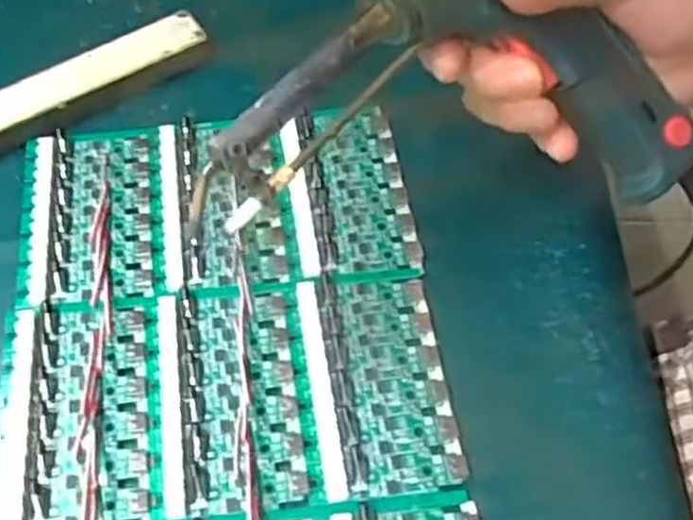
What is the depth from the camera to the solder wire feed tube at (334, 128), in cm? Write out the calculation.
Opposite edges: (226, 232), (413, 45)
Actual size across the line of sight ≈ 9.5 cm
Size in pixels = √((413 - 226)² + (232 - 45)²) = 264 px
Focal length ≈ 740 px
Depth = focal length × actual size / size in pixels = 740 × 9.5 / 264 = 26.6 cm
